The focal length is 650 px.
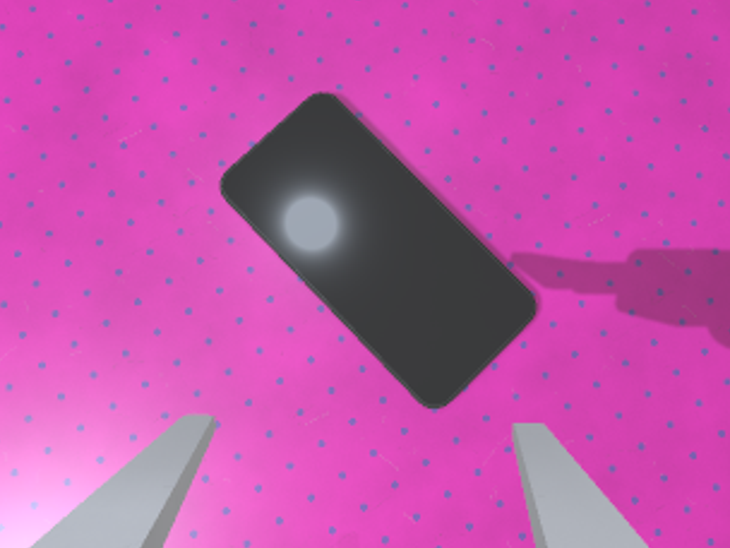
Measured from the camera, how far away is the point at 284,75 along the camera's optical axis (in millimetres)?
345

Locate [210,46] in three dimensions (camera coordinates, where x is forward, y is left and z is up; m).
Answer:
(0.348, 0.081, 0.121)

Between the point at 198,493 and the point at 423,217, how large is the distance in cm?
17.4

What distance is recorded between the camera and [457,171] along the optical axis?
1.096 ft

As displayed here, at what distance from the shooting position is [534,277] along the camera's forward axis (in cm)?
32.5

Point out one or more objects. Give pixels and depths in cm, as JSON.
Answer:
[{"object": "phone", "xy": [378, 248], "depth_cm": 32.2}]

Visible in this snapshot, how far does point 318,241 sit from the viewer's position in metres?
0.32

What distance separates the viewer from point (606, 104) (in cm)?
33.6

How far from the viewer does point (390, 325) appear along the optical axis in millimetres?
317

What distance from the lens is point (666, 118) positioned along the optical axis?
0.33 m

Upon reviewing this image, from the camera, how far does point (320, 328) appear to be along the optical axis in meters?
0.33

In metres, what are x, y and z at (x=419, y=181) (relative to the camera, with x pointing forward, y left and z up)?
(0.327, -0.028, 0.047)
